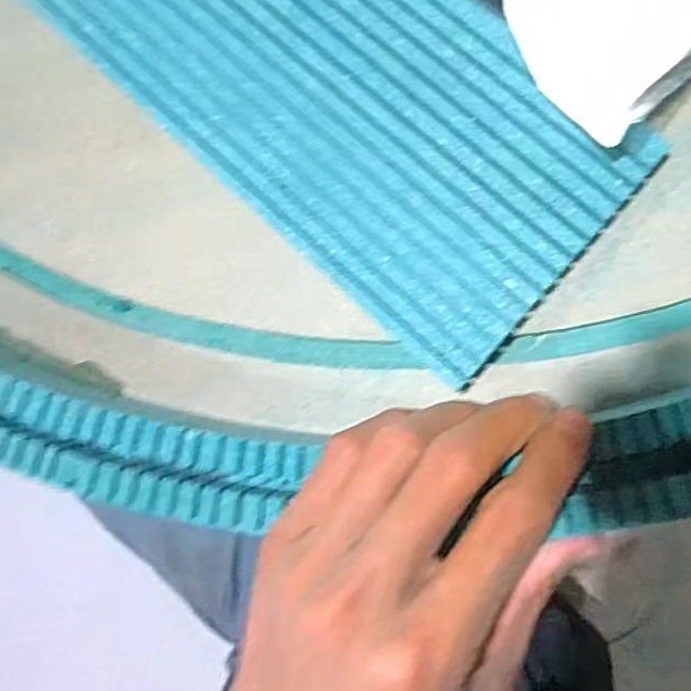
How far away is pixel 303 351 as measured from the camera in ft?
0.870

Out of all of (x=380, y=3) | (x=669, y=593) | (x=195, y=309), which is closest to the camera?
(x=380, y=3)

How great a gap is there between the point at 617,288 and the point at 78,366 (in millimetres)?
225

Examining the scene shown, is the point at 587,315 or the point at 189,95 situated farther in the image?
the point at 189,95

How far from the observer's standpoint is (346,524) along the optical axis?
18.6 cm

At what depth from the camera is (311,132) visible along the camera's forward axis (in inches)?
9.72

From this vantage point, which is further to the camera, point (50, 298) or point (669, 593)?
point (669, 593)

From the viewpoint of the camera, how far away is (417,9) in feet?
0.775

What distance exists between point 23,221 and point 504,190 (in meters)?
0.215

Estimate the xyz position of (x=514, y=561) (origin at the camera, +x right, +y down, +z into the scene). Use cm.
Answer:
(4.8, 5.8, 16.7)

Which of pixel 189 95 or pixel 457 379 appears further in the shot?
pixel 189 95

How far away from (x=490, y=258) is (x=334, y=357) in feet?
0.256

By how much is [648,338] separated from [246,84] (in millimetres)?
193

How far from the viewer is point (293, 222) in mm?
249

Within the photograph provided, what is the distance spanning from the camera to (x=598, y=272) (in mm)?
226

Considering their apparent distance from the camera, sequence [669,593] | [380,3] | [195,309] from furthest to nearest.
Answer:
[669,593]
[195,309]
[380,3]

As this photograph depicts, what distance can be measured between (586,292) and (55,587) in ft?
4.310

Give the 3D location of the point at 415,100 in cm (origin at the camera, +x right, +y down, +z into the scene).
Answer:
(2.9, -9.9, 23.5)

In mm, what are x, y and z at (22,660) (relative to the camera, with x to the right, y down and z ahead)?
(-541, 538, 1261)

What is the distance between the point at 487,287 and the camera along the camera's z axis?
0.226 metres

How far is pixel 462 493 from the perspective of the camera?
0.178 metres

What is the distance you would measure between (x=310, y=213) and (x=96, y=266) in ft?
0.341

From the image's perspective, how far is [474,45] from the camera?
9.03 inches
